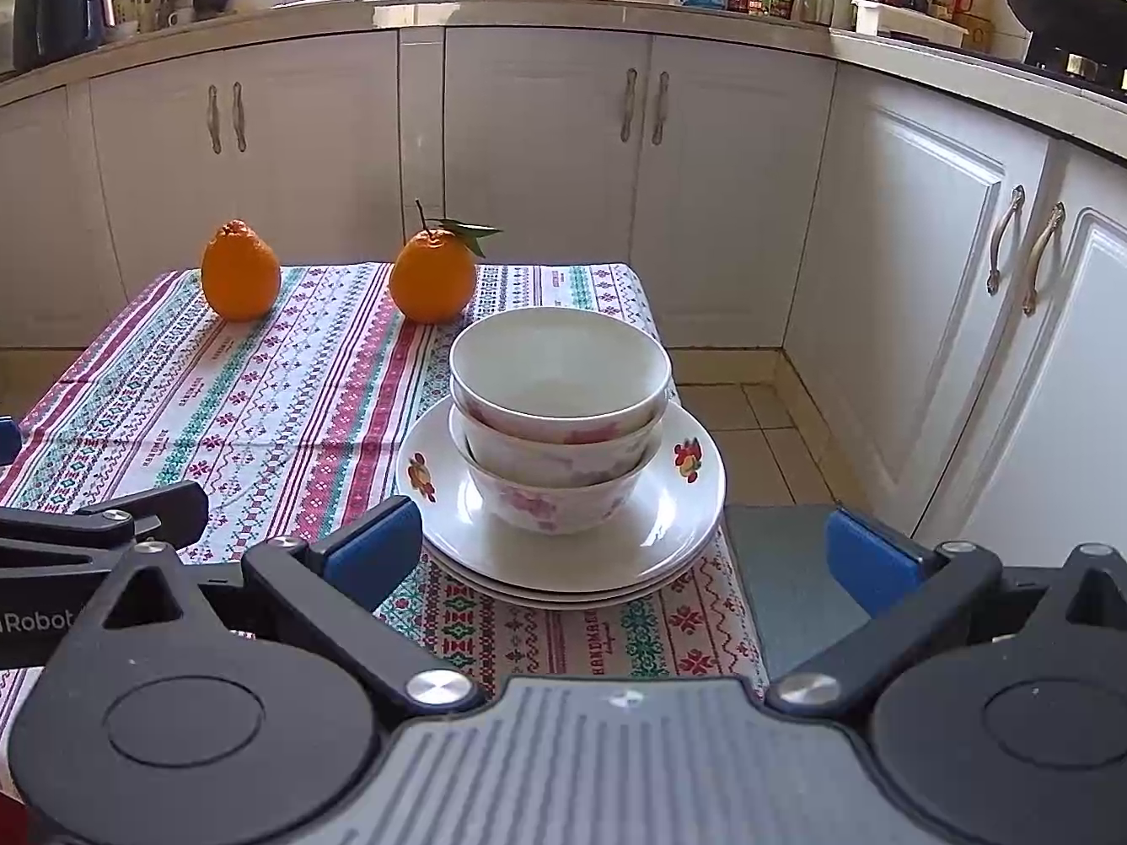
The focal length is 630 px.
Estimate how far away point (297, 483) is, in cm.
36.4
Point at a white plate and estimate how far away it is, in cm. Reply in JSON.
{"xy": [673, 511], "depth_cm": 34.9}
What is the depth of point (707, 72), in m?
1.10
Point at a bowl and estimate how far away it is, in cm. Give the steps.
Position in the image: (537, 374)
Opposite edges: (452, 375), (670, 375)
Apparent size = 670 − 452 = 218 px
Actual size ≈ 10.8 cm
Distance = focal length × actual size / apparent size = 630 × 10.8 / 218 = 31.2 cm
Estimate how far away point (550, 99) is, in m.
1.10
